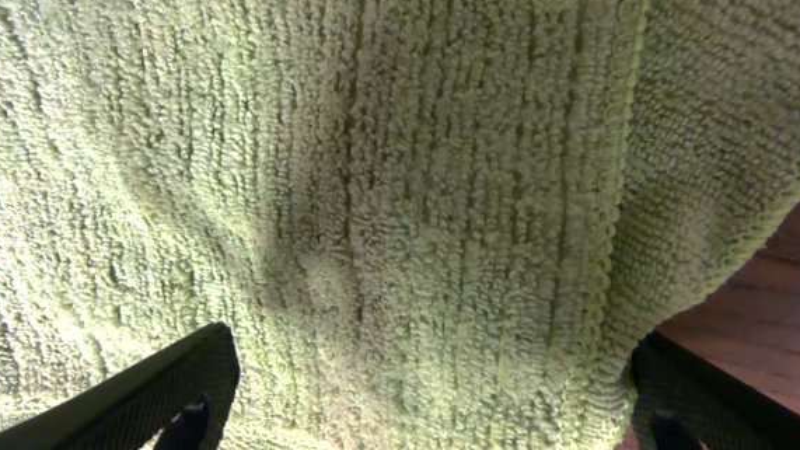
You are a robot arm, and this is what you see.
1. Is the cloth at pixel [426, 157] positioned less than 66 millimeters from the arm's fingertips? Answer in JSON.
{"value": true}
